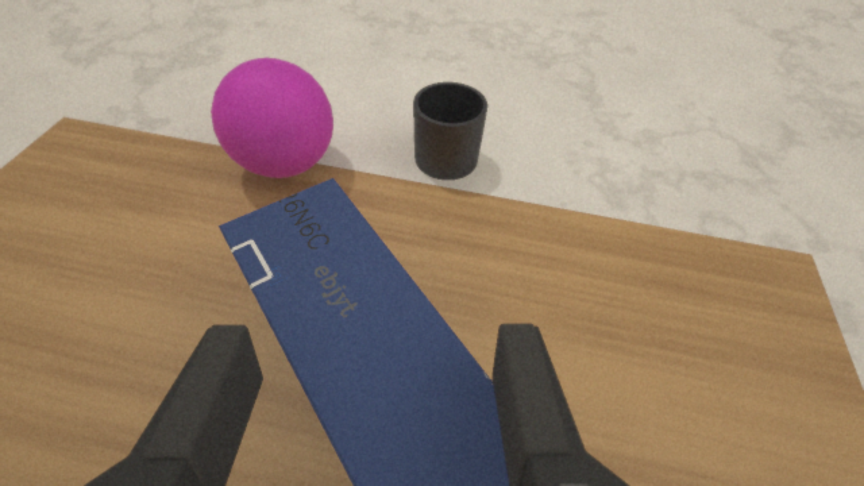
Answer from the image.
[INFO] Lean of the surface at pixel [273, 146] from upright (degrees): 12 deg
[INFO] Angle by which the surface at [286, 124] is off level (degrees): 63 deg
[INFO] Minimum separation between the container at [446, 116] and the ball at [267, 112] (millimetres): 40 mm
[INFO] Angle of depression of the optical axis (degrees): 52 deg
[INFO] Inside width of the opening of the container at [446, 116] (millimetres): 33 mm
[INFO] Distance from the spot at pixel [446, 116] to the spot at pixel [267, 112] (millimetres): 97 mm
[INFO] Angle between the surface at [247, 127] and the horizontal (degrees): 62 deg
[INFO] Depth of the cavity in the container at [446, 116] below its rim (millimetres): 33 mm
